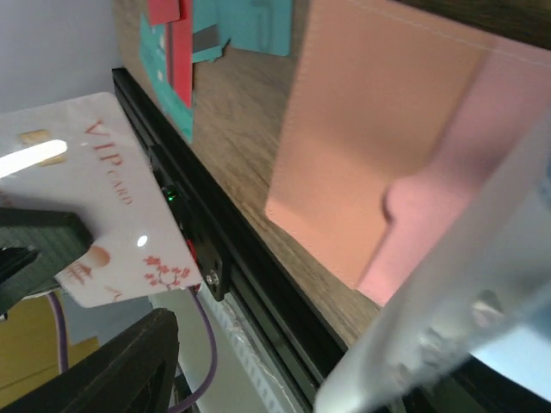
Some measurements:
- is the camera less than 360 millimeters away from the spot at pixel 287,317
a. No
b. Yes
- b
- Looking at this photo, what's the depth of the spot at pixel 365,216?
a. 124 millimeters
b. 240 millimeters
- a
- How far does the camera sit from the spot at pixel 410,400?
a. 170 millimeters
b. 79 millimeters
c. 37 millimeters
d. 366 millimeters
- b
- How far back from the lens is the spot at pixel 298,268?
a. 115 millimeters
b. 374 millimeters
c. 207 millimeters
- c
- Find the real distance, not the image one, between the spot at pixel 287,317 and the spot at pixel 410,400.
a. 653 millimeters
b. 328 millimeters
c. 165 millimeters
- c
